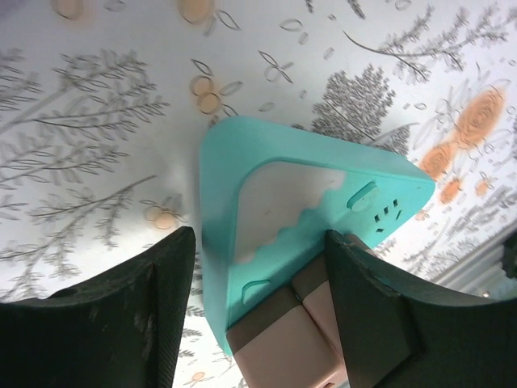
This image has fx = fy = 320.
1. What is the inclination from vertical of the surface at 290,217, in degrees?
81
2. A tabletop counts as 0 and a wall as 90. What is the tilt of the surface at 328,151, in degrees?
81
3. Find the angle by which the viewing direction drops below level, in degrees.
52
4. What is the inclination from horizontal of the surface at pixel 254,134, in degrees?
84
